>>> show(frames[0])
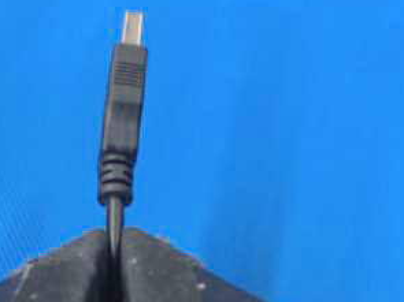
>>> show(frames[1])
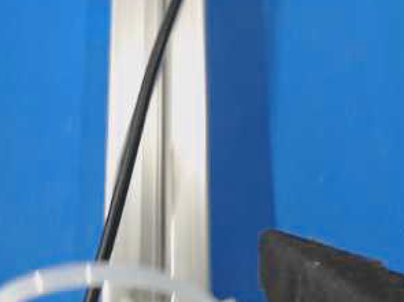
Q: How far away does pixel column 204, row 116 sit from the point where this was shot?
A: 26.5 centimeters
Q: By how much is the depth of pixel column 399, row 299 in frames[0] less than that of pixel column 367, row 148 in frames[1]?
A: 8.3 centimeters
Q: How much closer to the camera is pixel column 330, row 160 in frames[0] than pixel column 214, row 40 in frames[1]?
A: 8.2 centimeters
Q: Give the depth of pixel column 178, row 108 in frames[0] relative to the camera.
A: 23.8 centimeters
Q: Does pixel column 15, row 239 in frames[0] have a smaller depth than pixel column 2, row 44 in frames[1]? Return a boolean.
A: true
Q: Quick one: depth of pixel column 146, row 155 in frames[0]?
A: 22.9 centimeters
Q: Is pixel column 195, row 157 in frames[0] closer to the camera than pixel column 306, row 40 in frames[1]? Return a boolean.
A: true
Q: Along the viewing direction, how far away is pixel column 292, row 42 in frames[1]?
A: 31.7 centimeters
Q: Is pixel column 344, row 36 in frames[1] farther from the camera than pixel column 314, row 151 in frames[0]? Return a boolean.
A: true
